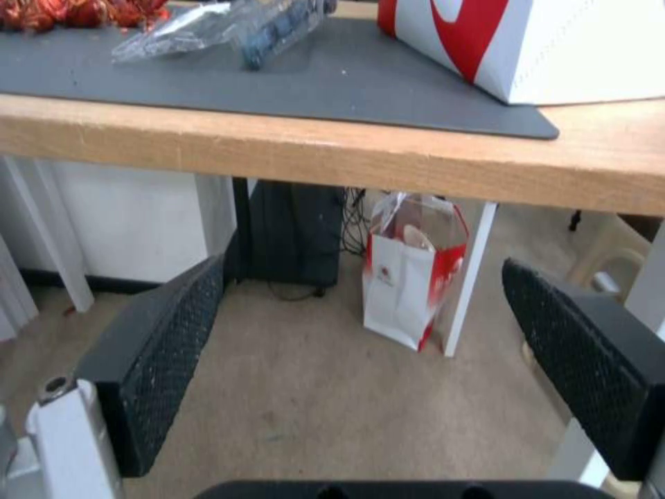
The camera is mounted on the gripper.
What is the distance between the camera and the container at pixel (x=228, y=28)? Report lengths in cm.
33.1 centimeters.
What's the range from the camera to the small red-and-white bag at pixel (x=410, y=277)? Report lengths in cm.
103.3 centimeters.
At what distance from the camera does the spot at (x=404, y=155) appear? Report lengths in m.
0.213 meters.
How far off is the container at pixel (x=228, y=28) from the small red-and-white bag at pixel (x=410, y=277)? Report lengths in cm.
81.2 centimeters.
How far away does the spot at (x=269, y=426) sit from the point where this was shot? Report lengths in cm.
100.1 centimeters.
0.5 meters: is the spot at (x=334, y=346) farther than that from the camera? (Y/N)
Y.
